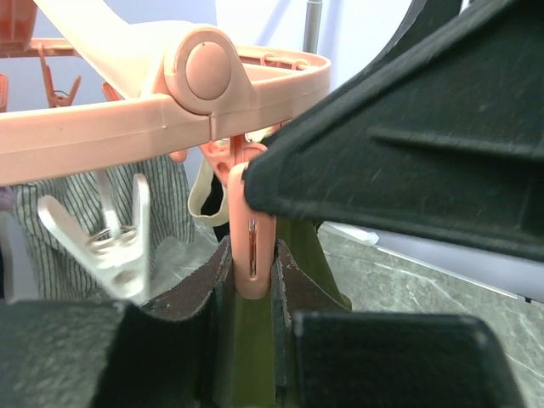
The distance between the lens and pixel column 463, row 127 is 76 millimetres.
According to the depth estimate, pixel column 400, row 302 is 519 millimetres from the camera.
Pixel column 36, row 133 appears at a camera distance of 78 millimetres.
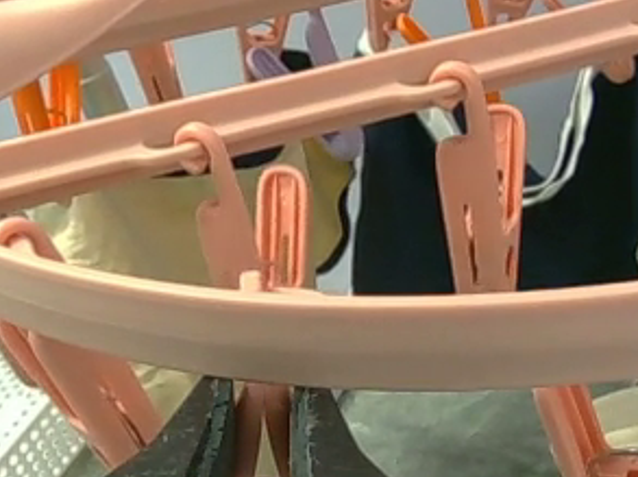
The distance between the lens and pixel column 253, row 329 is 124 millimetres.
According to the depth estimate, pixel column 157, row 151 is 165 millimetres from the camera.
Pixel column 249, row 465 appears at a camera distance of 145 millimetres.
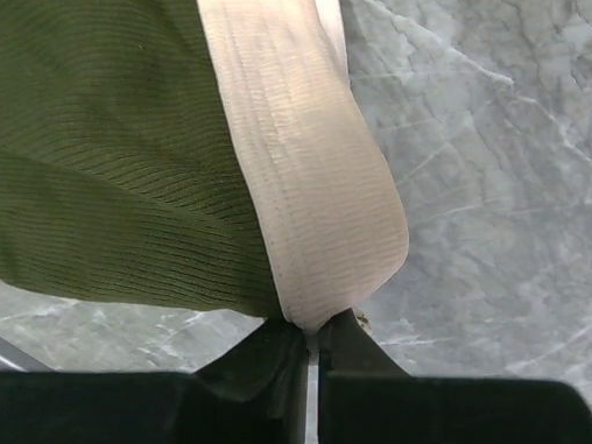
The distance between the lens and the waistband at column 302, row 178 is 115 millimetres.
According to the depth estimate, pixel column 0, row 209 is 175 millimetres from the camera.
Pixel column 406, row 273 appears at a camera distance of 231 millimetres.
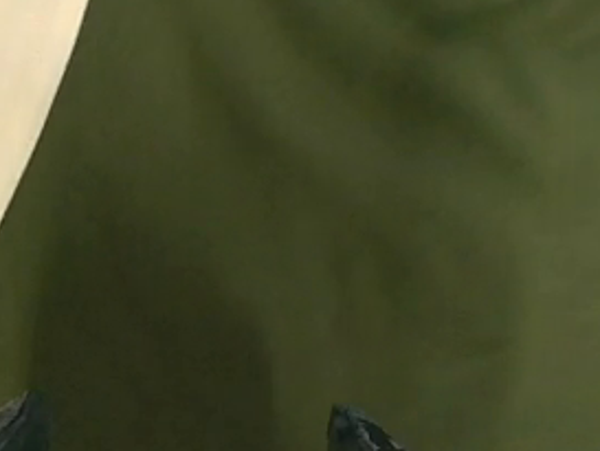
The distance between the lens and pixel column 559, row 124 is 222 millimetres.
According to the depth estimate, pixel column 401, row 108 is 214 millimetres from the camera.
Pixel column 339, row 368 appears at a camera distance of 197 millimetres.
